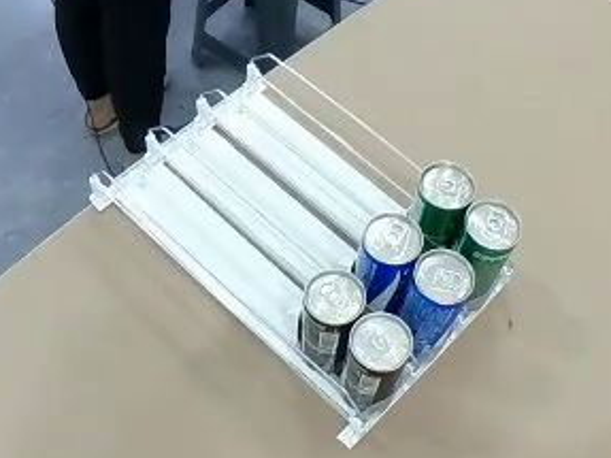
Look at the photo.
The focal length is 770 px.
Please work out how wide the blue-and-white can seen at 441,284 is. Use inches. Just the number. 1.8
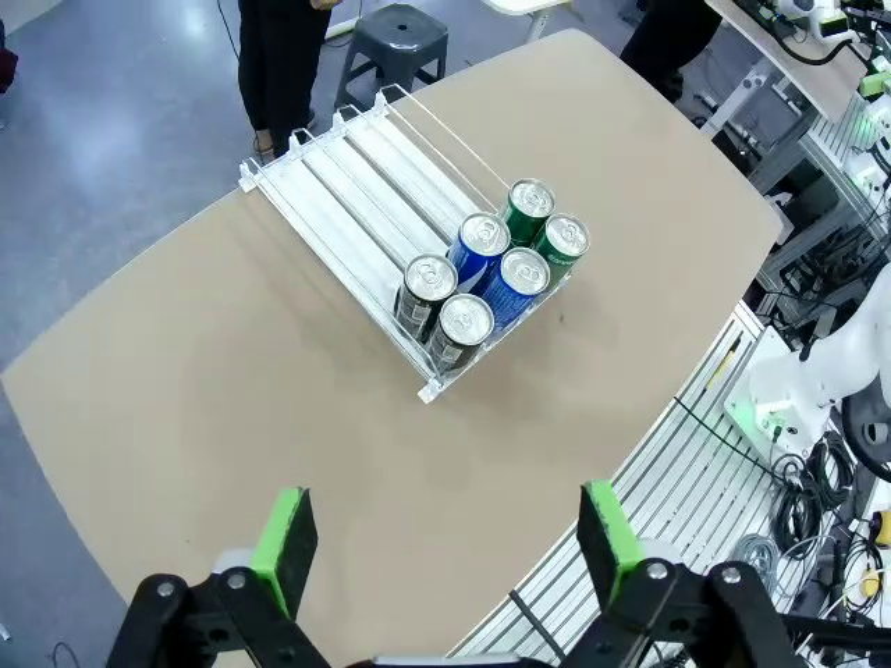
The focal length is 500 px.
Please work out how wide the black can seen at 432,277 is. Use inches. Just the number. 1.7
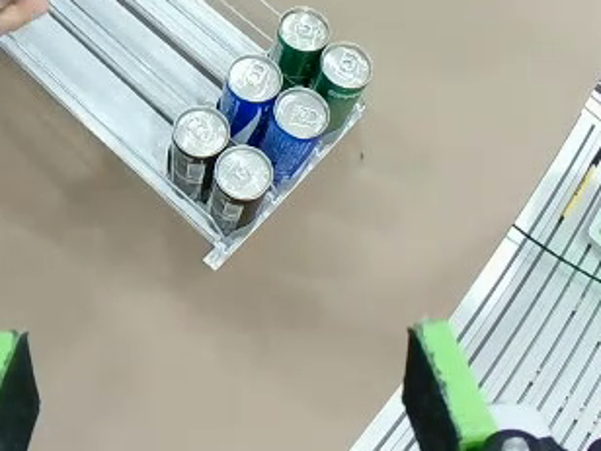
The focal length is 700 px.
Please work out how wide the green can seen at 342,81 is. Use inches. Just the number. 1.7
